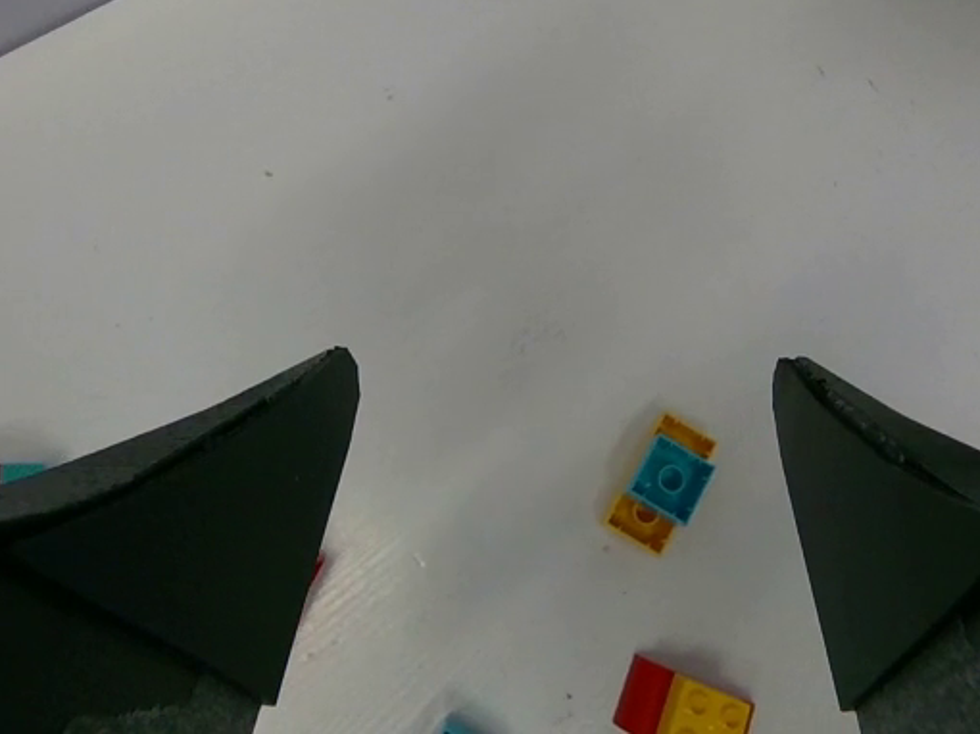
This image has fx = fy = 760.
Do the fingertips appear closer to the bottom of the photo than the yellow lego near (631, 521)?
No.
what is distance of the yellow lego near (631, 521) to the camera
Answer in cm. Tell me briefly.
About 36.7 cm.
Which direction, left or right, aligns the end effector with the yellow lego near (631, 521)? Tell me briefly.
Should be right.
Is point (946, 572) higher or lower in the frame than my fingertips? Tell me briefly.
Point (946, 572) is lower in the frame.
